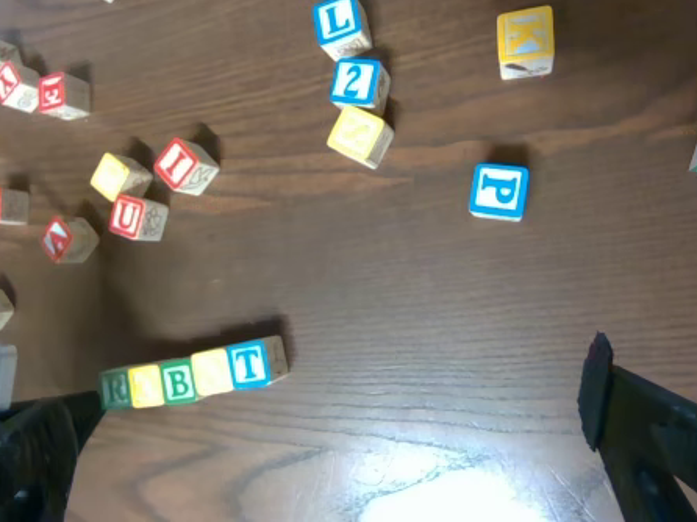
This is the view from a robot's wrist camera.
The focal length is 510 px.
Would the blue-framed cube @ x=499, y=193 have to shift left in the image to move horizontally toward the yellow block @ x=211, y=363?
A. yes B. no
A.
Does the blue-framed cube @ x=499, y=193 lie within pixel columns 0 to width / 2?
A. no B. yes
A.
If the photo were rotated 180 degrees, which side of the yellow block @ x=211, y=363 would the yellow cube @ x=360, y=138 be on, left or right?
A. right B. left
B.
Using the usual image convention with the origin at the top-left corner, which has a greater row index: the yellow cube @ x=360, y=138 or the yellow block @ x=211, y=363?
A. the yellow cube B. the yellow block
B.
